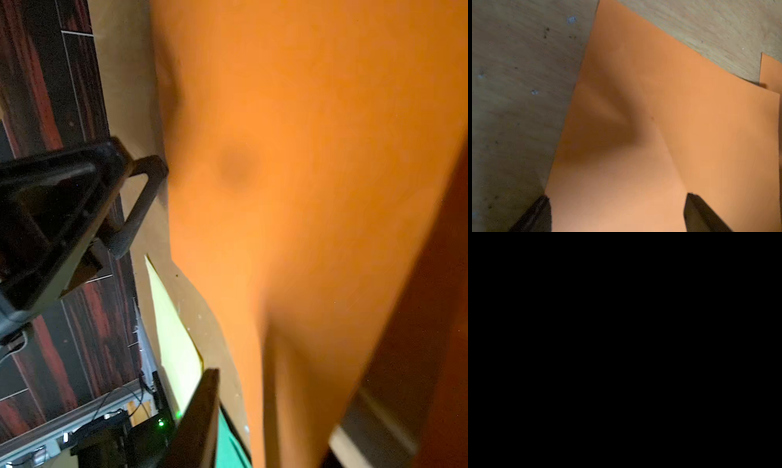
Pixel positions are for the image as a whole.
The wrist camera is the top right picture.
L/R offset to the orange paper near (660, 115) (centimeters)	right 3
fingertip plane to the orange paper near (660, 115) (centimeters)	5
